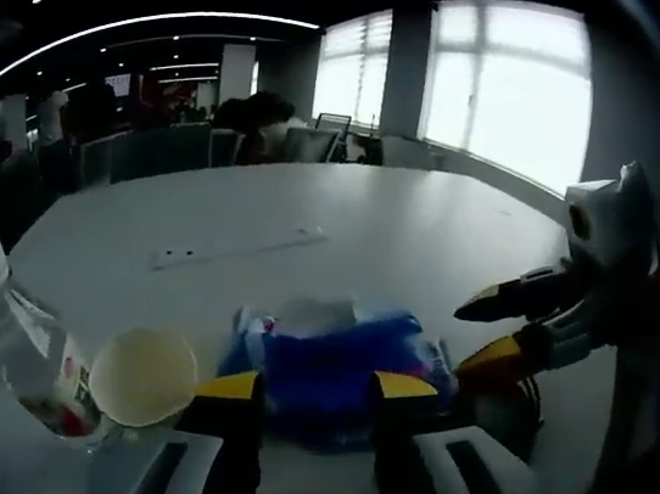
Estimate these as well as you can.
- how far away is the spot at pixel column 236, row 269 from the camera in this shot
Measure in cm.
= 33.2
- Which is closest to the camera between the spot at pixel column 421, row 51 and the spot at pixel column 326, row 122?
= spot at pixel column 421, row 51
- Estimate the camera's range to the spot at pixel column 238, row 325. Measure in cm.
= 24.9
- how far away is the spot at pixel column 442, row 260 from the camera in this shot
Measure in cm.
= 38.6
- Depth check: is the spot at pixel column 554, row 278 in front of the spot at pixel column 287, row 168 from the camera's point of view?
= Yes.
